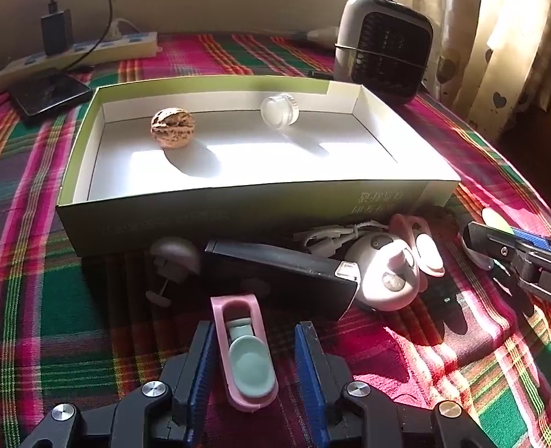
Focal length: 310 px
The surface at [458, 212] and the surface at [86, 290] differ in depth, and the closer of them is the surface at [86, 290].
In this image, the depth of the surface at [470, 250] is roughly 18.8 cm.
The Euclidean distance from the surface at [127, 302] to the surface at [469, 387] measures 17.9 cm.
